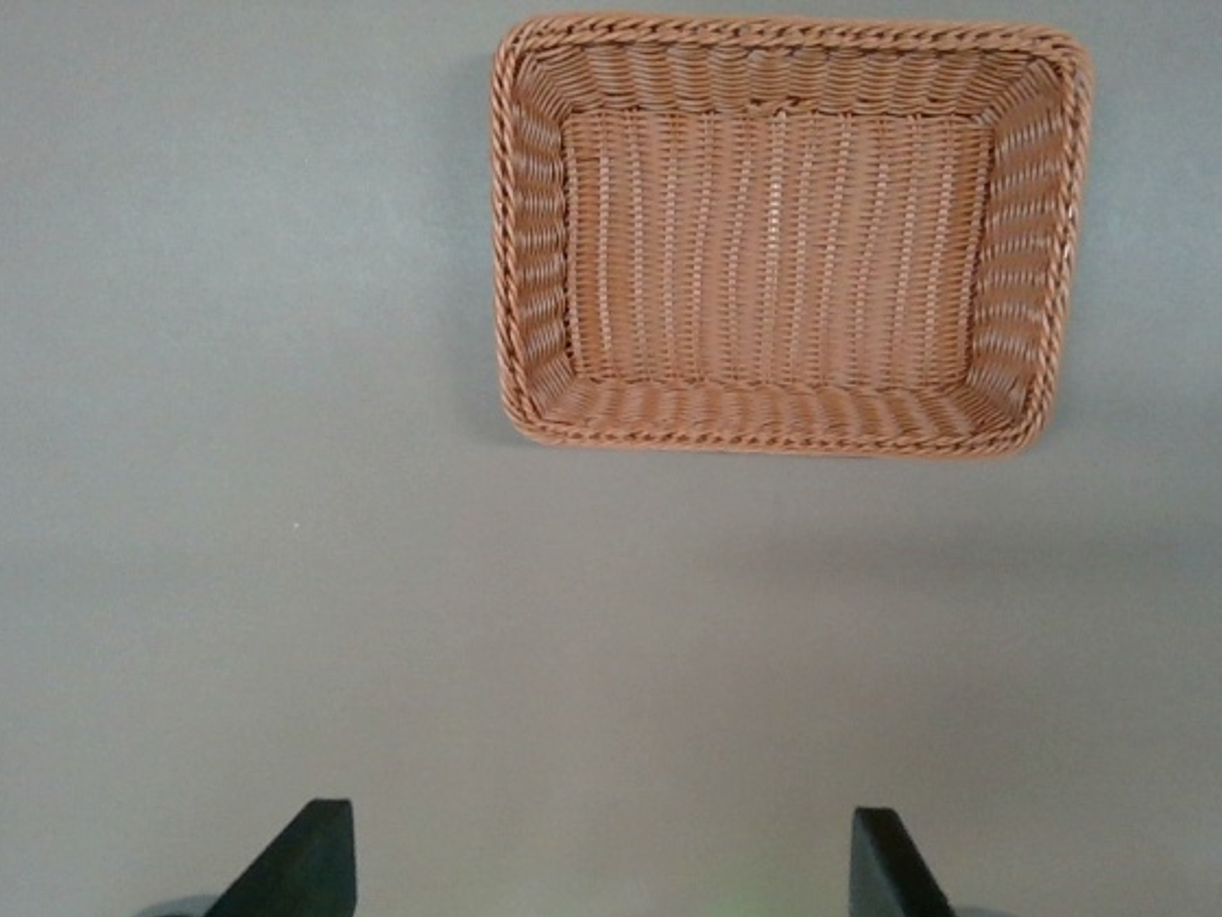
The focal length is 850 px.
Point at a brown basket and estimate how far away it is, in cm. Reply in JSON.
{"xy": [788, 234], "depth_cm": 55.2}
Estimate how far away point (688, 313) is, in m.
0.567
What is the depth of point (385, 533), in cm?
61.5
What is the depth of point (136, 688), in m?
0.651
